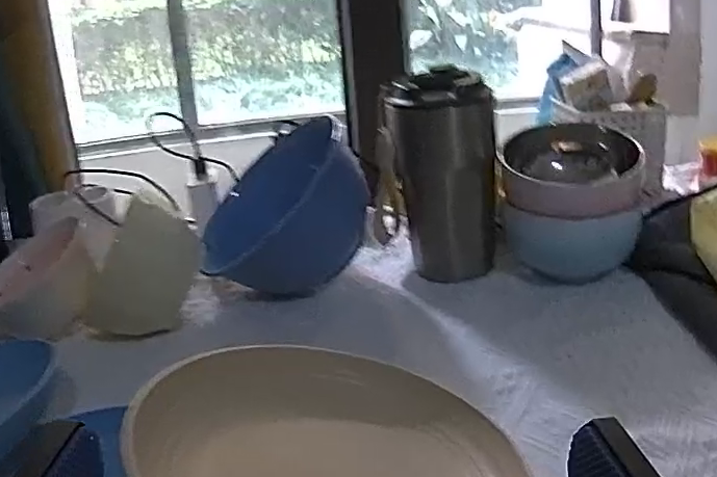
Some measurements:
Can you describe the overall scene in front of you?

I'm looking at a table covered with a pale cloth, with windows behind it that show greenery outside. Bowls in several colors are spread around, some tilted and some stacked, along with a tall metallic tumbler with a dark lid. There are also cables near the window and a light-colored basket holding some items at the back right.

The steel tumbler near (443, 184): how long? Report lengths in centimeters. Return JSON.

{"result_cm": 17.7}

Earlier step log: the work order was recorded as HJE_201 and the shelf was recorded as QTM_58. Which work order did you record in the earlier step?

The work order I recorded was HJE_201.

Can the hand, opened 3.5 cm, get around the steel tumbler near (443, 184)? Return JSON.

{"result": false}

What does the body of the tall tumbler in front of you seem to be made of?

It seems to be made of brushed metal, probably stainless steel.

